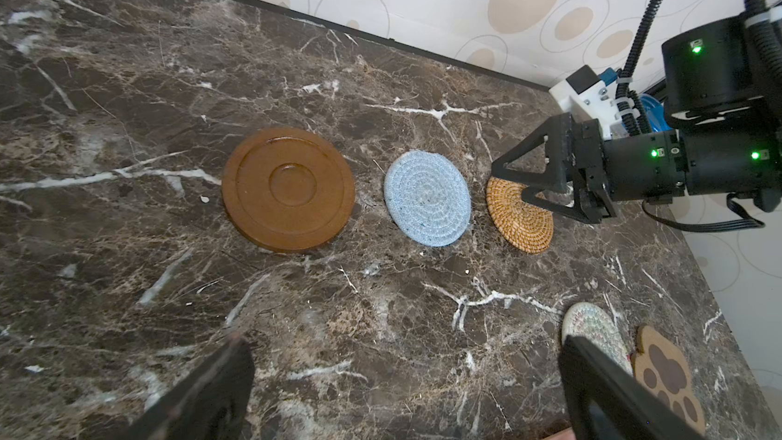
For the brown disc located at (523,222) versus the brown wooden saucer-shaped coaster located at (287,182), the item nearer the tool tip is the brown wooden saucer-shaped coaster.
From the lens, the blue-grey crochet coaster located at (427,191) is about thirty-four centimetres away.
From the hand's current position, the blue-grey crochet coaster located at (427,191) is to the right.
